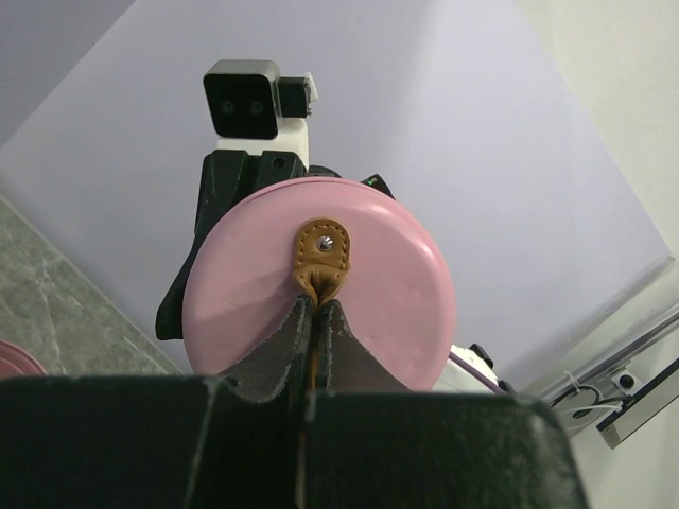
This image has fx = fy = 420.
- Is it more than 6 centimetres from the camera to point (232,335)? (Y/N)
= Y
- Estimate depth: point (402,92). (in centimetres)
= 71.3
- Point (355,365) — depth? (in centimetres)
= 8.6
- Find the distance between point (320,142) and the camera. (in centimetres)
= 73.1
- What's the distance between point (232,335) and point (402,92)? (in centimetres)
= 65.9
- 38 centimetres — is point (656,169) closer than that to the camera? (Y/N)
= N
